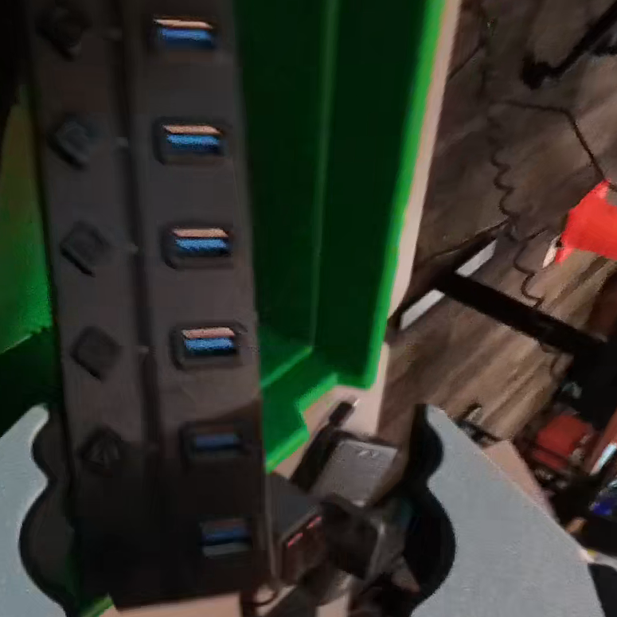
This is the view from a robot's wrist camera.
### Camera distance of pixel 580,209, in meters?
I'd say 3.169 meters.

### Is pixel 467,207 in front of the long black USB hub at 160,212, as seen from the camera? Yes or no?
no

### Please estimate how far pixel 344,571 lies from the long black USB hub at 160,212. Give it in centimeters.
Just about 42.5 centimeters.

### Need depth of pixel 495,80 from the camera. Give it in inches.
The depth is 81.0 inches.

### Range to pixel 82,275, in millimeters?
The camera is 143 millimeters from pixel 82,275.

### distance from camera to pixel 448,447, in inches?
The camera is 4.5 inches from pixel 448,447.

